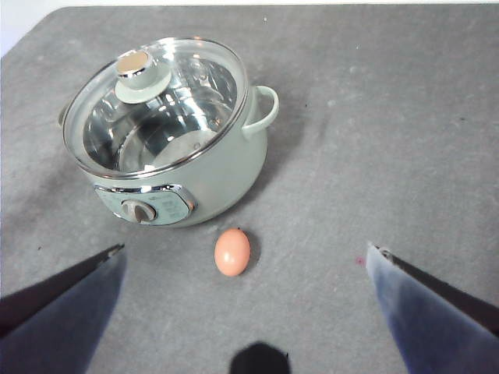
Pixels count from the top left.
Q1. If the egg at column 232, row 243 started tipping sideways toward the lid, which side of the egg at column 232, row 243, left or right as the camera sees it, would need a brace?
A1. left

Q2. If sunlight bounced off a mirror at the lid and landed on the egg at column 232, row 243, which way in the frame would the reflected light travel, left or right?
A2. right

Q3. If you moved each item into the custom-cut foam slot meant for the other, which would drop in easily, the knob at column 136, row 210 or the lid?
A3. the knob

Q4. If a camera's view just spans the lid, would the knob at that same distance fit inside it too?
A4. yes

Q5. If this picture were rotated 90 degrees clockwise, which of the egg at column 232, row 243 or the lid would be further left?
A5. the egg

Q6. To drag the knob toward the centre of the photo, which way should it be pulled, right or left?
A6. right

